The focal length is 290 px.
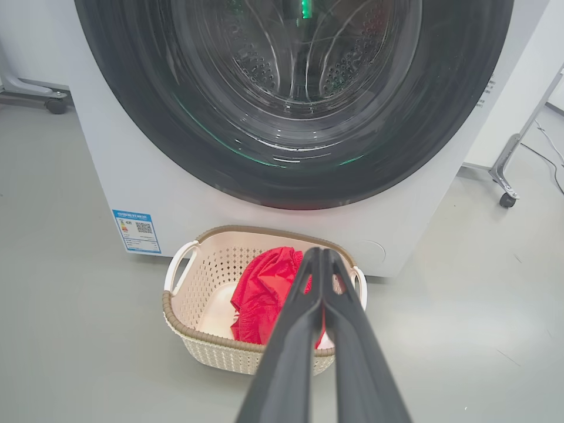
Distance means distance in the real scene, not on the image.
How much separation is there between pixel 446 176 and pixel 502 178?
810 mm

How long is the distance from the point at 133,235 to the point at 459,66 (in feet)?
1.889

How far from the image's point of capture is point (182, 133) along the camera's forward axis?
398mm

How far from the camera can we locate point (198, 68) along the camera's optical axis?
1.294 feet

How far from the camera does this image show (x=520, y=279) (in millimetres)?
682

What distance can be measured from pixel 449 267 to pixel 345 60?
57.8 centimetres

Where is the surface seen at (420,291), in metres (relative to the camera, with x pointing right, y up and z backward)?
(0.317, -0.183, -0.616)

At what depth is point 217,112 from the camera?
40.8cm

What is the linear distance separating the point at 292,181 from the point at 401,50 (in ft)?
0.714

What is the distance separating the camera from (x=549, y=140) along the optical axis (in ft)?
5.413

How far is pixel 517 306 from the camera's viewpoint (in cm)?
61.1

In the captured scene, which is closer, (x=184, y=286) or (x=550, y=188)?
(x=184, y=286)

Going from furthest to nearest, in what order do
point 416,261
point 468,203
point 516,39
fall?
point 468,203, point 416,261, point 516,39

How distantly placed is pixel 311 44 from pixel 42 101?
103.4cm

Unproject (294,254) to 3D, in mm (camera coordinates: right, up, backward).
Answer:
(23, -73, -474)

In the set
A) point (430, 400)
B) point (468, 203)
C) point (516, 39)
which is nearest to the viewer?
point (516, 39)

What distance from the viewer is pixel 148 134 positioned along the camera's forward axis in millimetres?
404

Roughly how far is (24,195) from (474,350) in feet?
3.382

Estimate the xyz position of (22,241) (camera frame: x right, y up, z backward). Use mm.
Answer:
(-505, -60, -605)

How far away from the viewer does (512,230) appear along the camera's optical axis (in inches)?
33.60

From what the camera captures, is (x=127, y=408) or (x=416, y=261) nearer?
(x=127, y=408)

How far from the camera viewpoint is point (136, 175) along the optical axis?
47.8 cm
